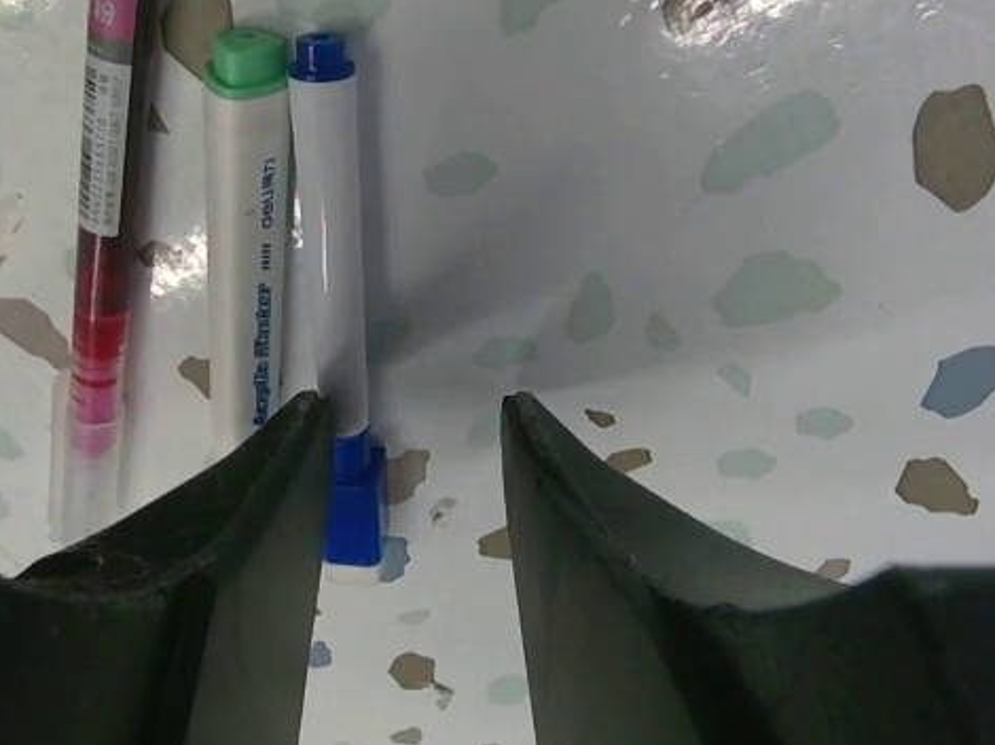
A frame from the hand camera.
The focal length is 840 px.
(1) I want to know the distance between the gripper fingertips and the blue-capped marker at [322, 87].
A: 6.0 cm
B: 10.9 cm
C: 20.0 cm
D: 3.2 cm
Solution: A
